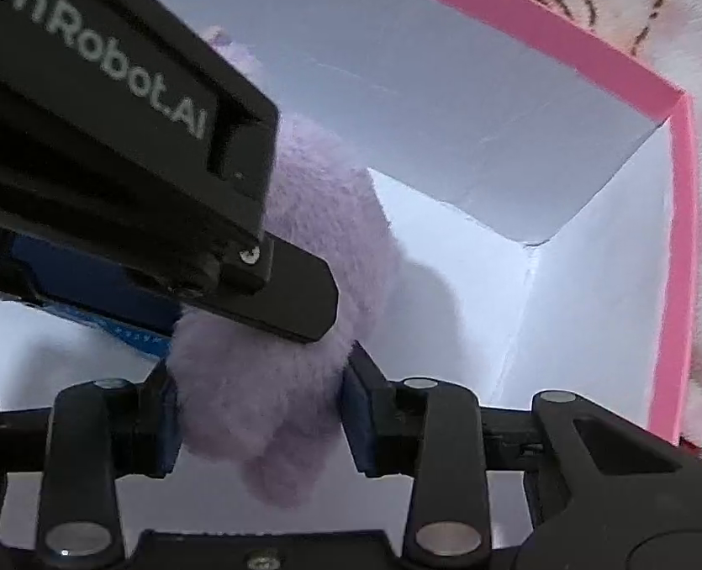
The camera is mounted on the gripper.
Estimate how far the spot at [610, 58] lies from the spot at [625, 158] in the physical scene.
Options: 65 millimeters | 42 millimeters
42 millimeters
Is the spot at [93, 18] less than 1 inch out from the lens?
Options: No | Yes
No
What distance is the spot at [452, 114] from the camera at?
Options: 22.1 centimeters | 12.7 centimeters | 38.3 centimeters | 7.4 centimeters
22.1 centimeters
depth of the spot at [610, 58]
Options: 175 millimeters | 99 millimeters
175 millimeters
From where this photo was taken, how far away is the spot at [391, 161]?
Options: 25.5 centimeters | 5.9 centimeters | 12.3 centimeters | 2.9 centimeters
25.5 centimeters
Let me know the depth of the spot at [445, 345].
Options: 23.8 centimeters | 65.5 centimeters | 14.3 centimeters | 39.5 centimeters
23.8 centimeters
